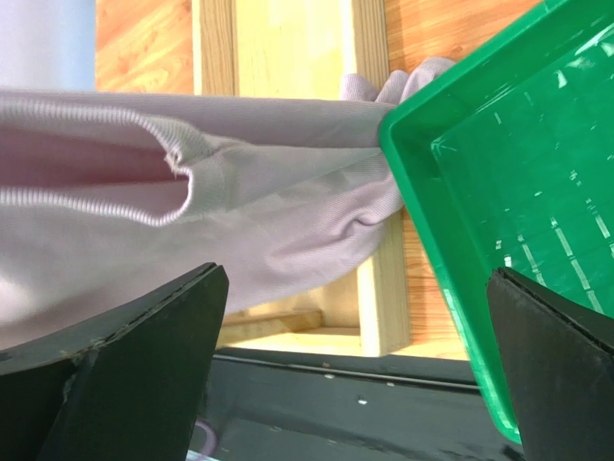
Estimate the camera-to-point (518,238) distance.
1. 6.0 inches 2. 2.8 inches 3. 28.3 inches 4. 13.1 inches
4
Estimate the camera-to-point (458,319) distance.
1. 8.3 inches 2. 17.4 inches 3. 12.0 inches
3
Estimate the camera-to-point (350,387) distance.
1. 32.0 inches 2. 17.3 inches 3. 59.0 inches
2
